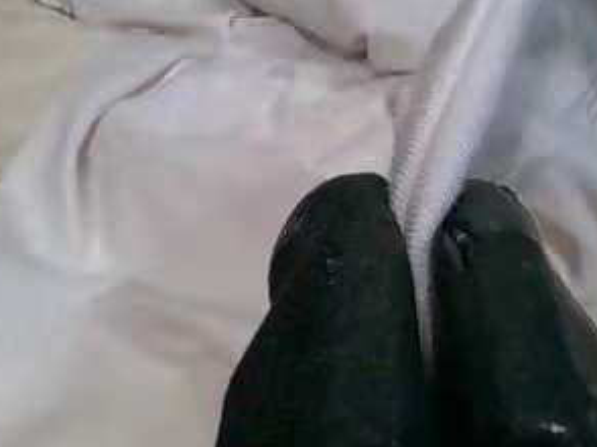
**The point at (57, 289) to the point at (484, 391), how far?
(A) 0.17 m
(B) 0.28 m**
A

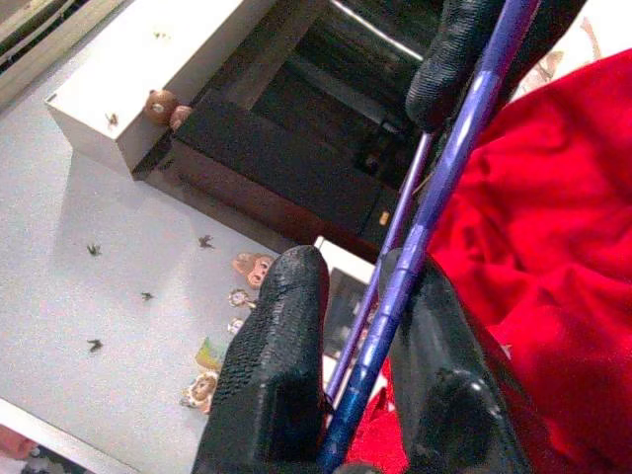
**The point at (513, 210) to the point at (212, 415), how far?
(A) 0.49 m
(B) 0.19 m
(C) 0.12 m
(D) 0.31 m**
B

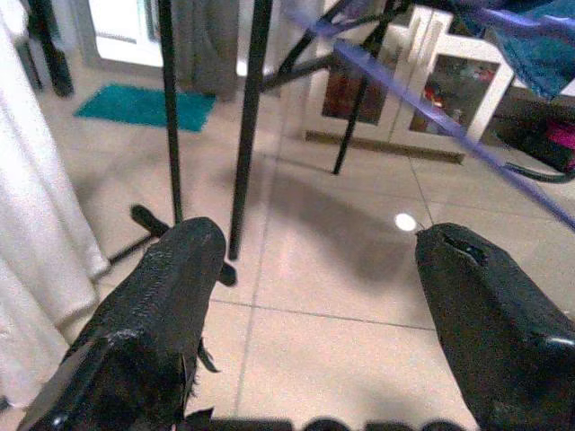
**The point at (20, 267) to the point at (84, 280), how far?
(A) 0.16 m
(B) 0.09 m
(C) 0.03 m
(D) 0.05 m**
A

